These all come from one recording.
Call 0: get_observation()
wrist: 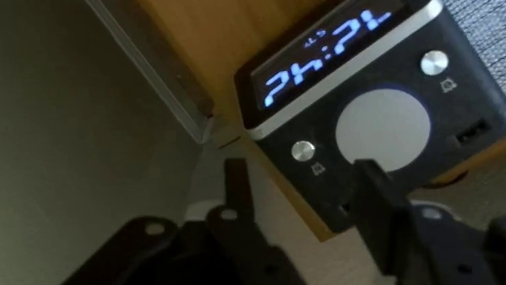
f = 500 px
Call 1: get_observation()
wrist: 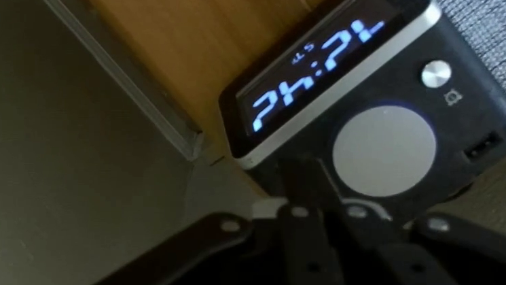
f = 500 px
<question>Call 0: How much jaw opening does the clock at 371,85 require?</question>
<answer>9.7 centimeters.</answer>
